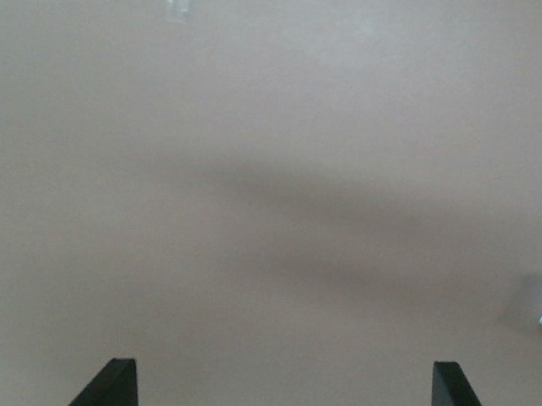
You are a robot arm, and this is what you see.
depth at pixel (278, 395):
57.4 centimetres.
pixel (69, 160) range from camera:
53.9 centimetres.
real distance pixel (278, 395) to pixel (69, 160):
34.1 centimetres.
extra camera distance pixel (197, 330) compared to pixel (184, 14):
7.7 centimetres.
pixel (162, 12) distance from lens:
49.2 centimetres.
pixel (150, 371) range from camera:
58.6 centimetres.
